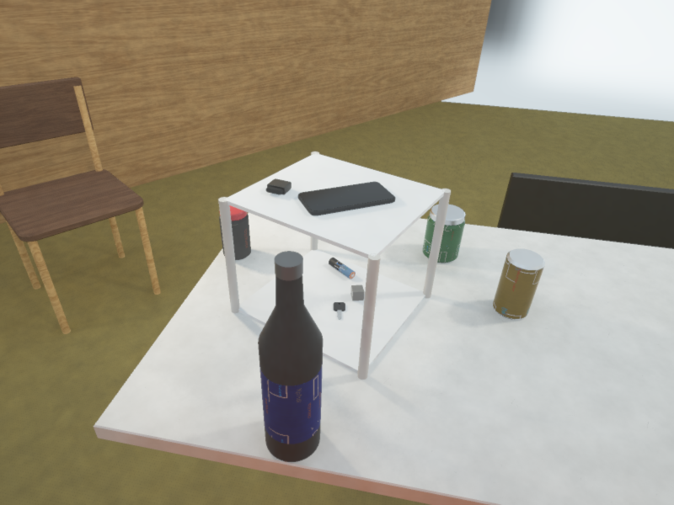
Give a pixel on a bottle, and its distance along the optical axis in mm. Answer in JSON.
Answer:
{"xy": [291, 367], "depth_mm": 516}

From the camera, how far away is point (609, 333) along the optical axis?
0.850 m

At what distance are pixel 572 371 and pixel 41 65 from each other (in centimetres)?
270.1

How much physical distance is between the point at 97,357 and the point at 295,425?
57.38 inches

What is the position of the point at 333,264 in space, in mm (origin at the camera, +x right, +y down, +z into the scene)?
(-8, 25, 968)

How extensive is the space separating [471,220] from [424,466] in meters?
2.285

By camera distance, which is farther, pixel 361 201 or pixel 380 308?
pixel 380 308

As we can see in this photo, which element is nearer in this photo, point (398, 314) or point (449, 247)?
point (398, 314)

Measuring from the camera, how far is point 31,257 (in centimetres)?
225.9

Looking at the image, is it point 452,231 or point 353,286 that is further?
point 452,231

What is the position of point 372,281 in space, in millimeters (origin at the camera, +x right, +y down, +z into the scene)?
(49, 39, 629)

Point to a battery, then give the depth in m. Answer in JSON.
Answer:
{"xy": [342, 268], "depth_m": 0.951}

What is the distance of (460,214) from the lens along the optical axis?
98.1 cm

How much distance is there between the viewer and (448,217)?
96.6cm

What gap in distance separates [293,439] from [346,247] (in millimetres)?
259

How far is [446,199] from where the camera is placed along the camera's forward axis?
79.5cm

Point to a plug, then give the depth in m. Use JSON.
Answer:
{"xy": [278, 187], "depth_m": 0.754}

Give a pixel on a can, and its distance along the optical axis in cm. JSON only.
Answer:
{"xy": [518, 283], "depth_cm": 82.4}

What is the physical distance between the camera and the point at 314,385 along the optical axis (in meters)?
0.553

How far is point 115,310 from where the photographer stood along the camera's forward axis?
1.967 m

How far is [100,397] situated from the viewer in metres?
1.592
